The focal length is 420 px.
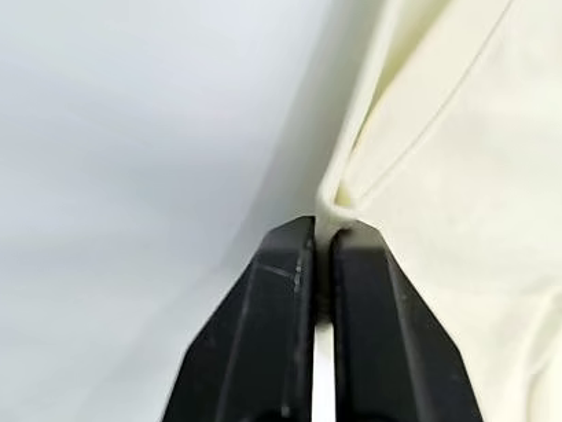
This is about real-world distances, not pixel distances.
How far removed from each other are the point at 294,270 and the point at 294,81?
4.5 cm

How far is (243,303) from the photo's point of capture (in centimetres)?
6.7

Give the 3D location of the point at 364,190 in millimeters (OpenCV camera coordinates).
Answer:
(21, -5, 101)

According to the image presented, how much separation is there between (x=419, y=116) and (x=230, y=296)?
0.215ft

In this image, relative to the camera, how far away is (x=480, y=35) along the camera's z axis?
0.329 ft

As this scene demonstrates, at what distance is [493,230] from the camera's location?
0.120 metres

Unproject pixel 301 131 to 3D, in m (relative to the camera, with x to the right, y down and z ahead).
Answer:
(0.005, -0.018, 0.095)

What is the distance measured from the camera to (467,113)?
10.4 centimetres

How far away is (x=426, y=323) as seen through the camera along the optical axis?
6.3cm

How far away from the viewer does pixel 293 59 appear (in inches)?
3.61

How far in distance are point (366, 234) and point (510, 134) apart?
0.062 meters

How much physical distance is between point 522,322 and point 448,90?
0.092 meters

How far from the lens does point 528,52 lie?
4.16 inches

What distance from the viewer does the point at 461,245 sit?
118 mm

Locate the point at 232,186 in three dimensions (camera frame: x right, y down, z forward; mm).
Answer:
(-11, -6, 96)

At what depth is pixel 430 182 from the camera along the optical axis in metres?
0.107

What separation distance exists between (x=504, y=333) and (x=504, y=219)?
0.046 metres

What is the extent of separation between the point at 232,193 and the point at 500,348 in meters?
0.112
